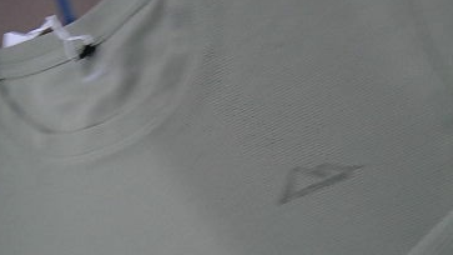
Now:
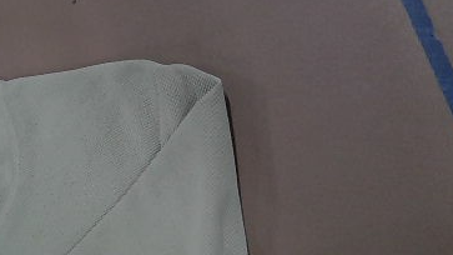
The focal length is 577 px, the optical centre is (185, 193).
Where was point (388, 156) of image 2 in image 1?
out of view
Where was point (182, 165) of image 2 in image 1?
[450, 9]
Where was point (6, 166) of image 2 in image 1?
[185, 29]
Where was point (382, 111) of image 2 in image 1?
out of view
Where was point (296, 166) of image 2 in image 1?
out of view
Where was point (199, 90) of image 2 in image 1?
out of view
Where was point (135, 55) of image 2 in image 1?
out of view
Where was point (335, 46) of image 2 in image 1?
out of view
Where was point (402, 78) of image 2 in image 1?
out of view
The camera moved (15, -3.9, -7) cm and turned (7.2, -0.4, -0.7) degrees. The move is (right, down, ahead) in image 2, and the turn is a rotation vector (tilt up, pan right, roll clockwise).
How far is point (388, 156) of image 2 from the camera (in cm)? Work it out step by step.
Match in image 1: out of view, so can't triangulate
Depth by eye ≈ 34.8 cm
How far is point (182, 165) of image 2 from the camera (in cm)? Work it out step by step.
Match in image 1: (450, 9)
Lens distortion: small
With the camera's turn undone = (450, 9) rotated by (-7.2, 0.4, 0.7) degrees = (448, 89)
Disparity in x = 448 − 182 = 266 px
Pixels from centre = 448 − 185 = 263 px
Depth = (focal length × move right − pixels from centre × move ahead) ÷ disparity = (577 × 15 − 263 × (-7)) ÷ 266 = (8655 − (-1841)) ÷ 266 = 10496 ÷ 266 = 39.5 cm
